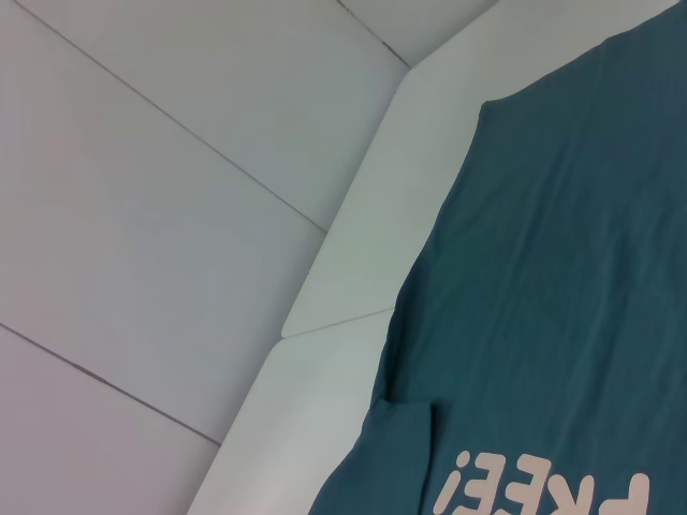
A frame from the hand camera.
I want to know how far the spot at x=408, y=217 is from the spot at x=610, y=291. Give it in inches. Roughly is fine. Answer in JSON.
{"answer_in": 16}
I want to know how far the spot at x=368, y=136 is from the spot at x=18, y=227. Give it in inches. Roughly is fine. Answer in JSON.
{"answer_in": 23}
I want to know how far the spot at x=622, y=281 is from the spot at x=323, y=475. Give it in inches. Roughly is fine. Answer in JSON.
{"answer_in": 14}
